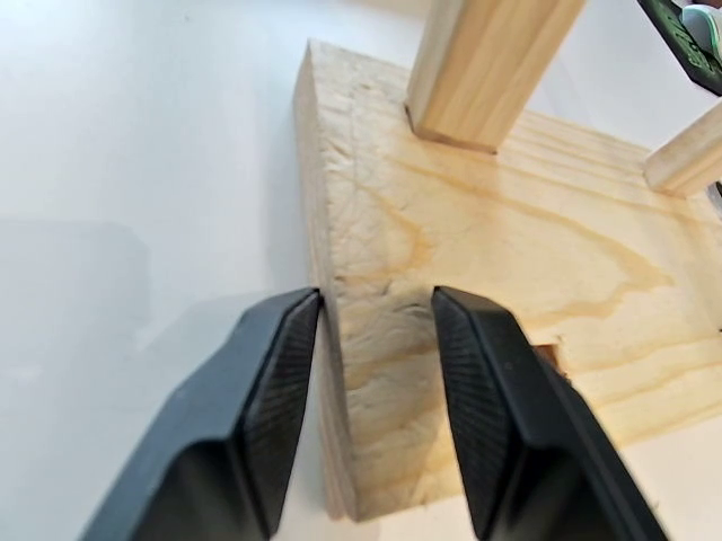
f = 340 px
Q: In three-dimensional space, how far apart are the spot at [446, 148] and the spot at [33, 506]?
A: approx 16.0 centimetres
Q: The spot at [528, 37] is less than 7.3 centimetres from camera, true? True or false?
A: False.
Q: Let me know the depth of the spot at [446, 148].
A: About 13.0 centimetres from the camera.
Q: From where this photo was taken, how far away is the spot at [33, 506]?
A: I'd say 7.9 centimetres.
Q: In this image, which is closer: the spot at [362, 448] or the spot at [690, 371]?
A: the spot at [362, 448]
Q: Find the real distance, not the image one, between the spot at [574, 392] and the spot at [690, 371].
A: ~12.5 centimetres
